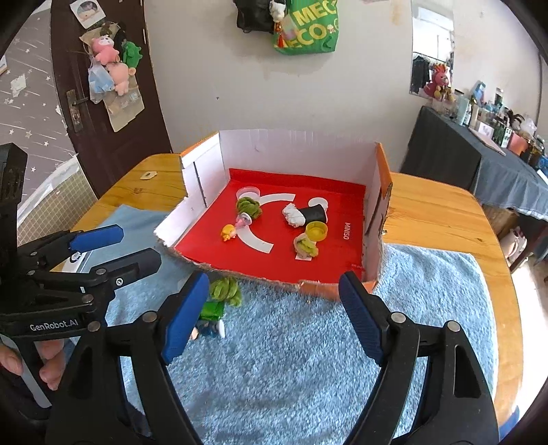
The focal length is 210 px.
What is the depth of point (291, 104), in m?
1.16
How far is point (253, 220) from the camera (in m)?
0.33
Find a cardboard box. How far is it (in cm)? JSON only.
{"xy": [295, 167], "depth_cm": 35.7}
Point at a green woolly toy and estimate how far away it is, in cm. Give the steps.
Location: (248, 206)
Opposite edges: (236, 202), (261, 212)
Size in pixels = √((261 - 236)² + (212 - 202)²) = 27 px
Actual size ≈ 4.1 cm
Depth = focal length × actual size / size in pixels = 210 × 4.1 / 27 = 31.9 cm
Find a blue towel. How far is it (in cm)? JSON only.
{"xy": [290, 374], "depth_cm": 16.5}
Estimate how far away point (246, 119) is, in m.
1.31
